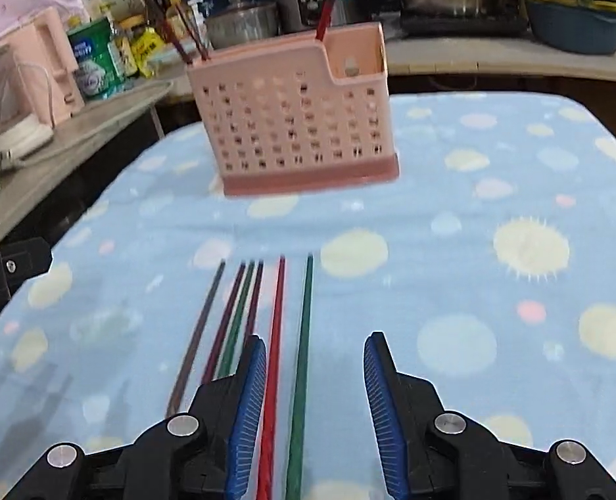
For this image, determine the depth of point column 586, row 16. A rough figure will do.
That's 52 cm.
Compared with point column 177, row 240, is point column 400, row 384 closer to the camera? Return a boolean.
True
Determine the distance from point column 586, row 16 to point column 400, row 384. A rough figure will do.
Estimated: 79 cm.
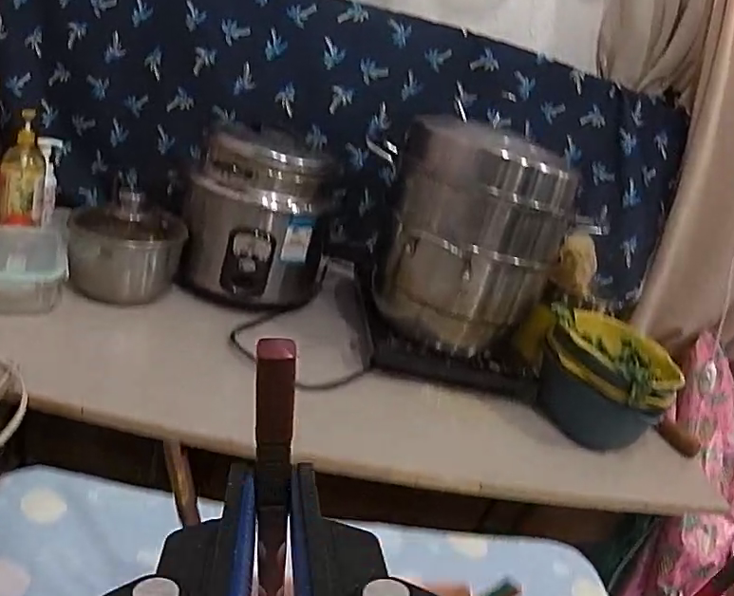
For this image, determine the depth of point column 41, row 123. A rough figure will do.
That's 102 cm.
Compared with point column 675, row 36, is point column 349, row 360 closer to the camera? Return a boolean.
True
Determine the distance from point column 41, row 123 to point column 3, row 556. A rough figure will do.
Estimated: 93 cm.
